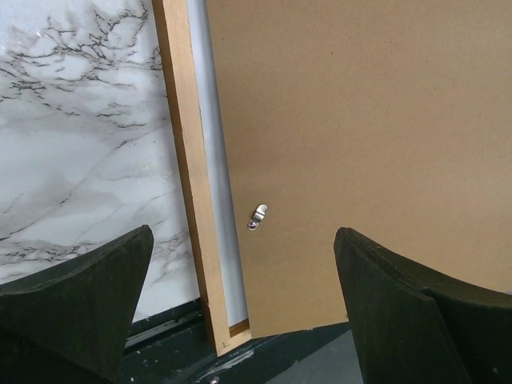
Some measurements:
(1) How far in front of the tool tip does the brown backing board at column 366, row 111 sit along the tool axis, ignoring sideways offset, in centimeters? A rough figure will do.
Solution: approx. 11 centimeters
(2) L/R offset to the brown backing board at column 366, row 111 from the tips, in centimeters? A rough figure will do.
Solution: right: 9 centimeters
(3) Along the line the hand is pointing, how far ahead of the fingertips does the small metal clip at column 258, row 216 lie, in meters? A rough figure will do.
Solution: approx. 0.07 meters
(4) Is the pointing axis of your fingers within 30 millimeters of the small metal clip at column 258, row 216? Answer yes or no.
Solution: no
